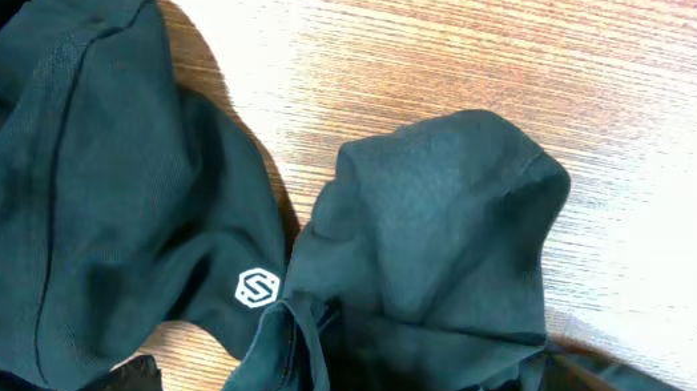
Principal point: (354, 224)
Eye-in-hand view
Question: xyz of the logo relative to the camera, in centimeters, axes x right, y down, z forward.
Answer: -4.0, 2.8, 18.0

